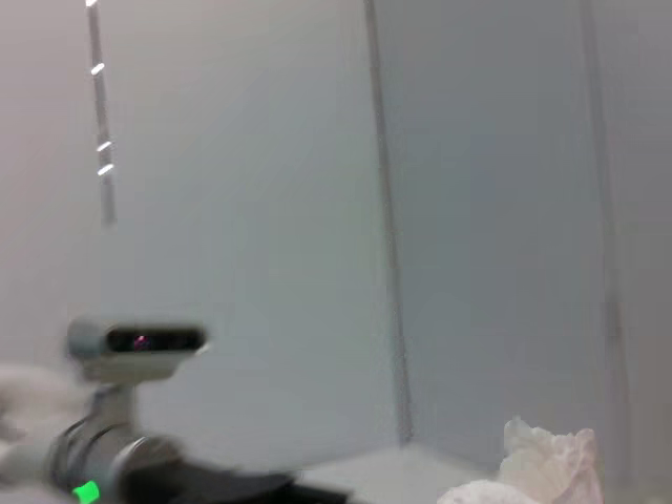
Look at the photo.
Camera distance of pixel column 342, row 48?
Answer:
around 39 inches
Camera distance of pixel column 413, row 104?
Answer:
around 38 inches
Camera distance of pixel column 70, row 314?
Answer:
around 32 inches
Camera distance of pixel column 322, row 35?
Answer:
around 38 inches
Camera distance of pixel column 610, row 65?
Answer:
around 27 inches
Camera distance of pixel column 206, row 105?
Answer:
around 35 inches
